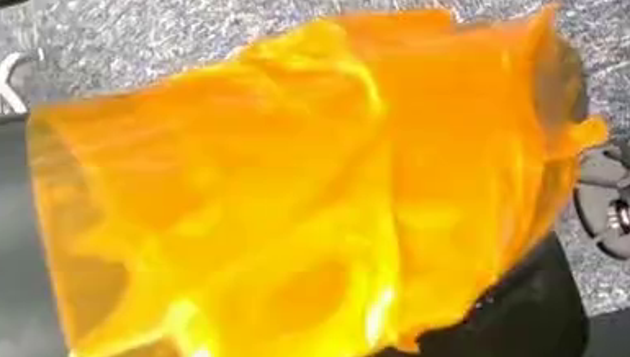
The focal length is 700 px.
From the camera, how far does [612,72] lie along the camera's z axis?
432 mm

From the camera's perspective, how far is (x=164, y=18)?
2.185ft

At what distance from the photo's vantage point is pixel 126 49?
711mm

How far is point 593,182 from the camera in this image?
17.36 inches
